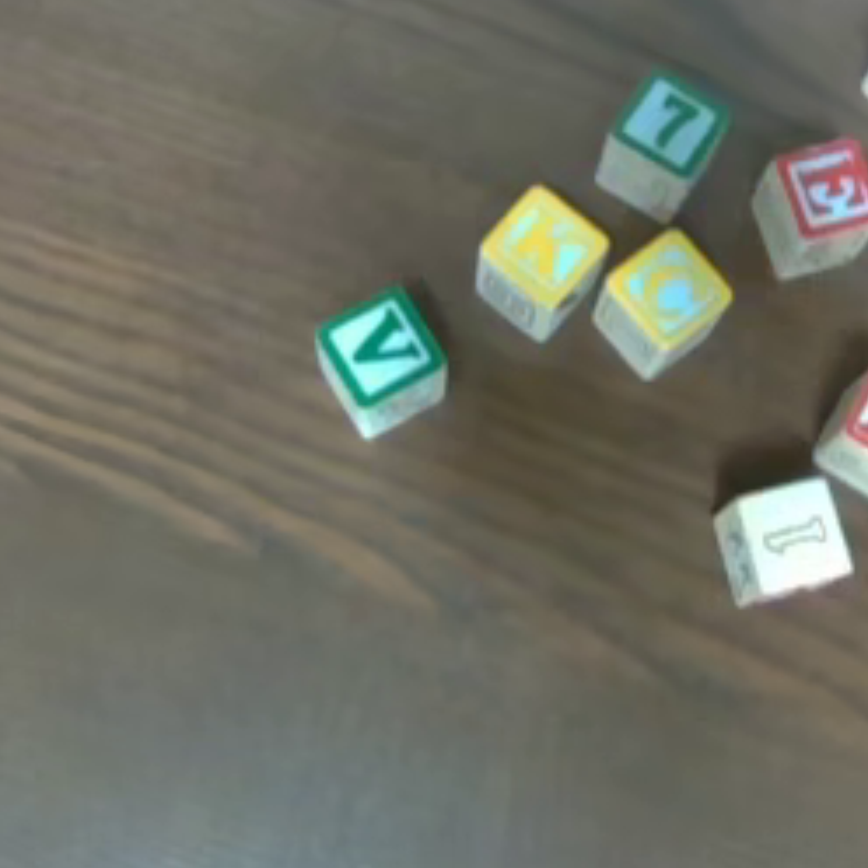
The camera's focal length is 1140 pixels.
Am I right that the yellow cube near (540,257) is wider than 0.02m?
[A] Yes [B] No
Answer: [A] Yes
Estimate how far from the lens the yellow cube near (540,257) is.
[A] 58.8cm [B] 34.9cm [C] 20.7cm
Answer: [B] 34.9cm
